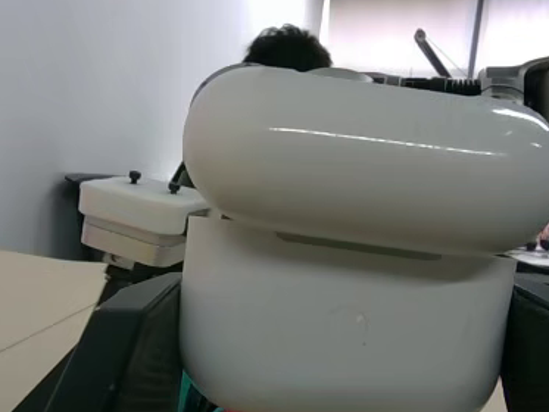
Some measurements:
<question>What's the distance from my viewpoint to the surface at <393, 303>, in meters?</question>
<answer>Depth: 0.083 m.</answer>
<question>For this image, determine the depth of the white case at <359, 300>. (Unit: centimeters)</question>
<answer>I'd estimate 8.4 cm.</answer>
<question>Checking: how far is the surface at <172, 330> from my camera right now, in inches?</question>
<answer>Looks like 3.4 in.</answer>
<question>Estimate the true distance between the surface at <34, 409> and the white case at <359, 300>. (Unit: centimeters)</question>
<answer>Approximately 4.5 cm.</answer>
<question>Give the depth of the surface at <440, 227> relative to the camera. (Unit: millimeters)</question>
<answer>It's roughly 77 mm from the lens.</answer>
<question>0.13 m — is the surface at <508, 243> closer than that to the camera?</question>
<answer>Yes.</answer>
